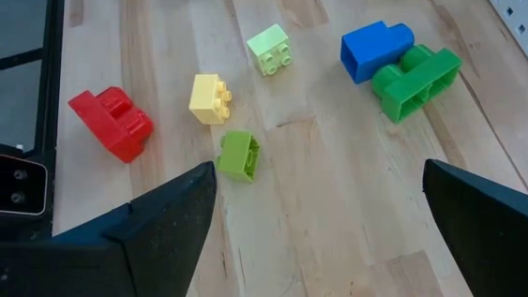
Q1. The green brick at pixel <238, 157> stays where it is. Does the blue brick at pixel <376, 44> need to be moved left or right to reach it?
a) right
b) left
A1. b

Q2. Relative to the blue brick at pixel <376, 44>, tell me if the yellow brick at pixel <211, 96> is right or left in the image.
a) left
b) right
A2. a

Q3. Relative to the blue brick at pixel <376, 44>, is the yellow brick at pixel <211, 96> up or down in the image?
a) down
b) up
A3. a

